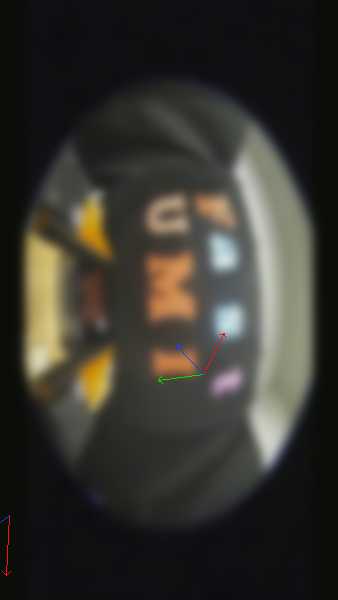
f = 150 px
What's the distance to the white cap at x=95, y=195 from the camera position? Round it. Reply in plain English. The distance from the camera to the white cap at x=95, y=195 is 46 cm.
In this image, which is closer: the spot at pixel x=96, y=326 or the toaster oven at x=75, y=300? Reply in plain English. Of the toaster oven at x=75, y=300 and the spot at pixel x=96, y=326, the one nearer the lens is the toaster oven at x=75, y=300.
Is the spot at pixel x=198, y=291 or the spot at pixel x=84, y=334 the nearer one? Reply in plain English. For the spot at pixel x=198, y=291 versus the spot at pixel x=84, y=334, closer to the camera is the spot at pixel x=84, y=334.
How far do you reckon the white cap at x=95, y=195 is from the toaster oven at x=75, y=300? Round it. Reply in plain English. Between the white cap at x=95, y=195 and the toaster oven at x=75, y=300, the distance is 45 cm.
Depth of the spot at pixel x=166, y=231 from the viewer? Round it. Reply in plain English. The range from the camera to the spot at pixel x=166, y=231 is 79 cm.
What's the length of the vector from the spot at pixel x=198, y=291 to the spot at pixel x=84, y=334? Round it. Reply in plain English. The distance separating the spot at pixel x=198, y=291 and the spot at pixel x=84, y=334 is roughly 63 cm.
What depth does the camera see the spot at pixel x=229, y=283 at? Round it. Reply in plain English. The spot at pixel x=229, y=283 lies at roughly 74 cm from the camera.
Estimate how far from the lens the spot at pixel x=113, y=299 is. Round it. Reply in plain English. Looking through the camera, the spot at pixel x=113, y=299 is about 84 cm away.
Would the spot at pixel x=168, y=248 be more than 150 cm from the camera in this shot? no
